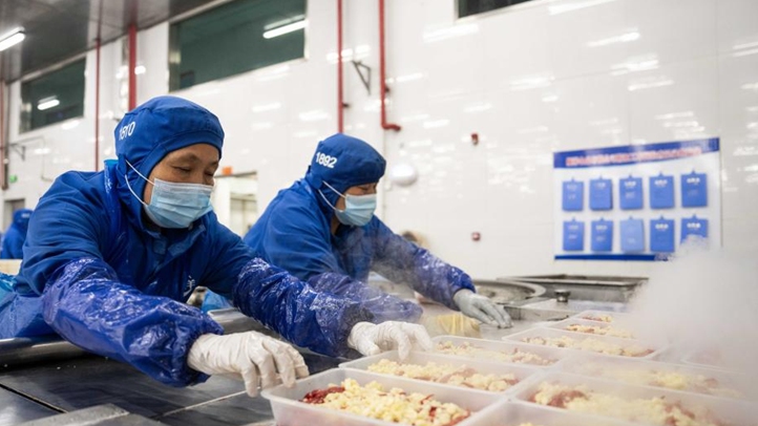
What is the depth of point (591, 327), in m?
1.877
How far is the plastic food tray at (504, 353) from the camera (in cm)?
150.6
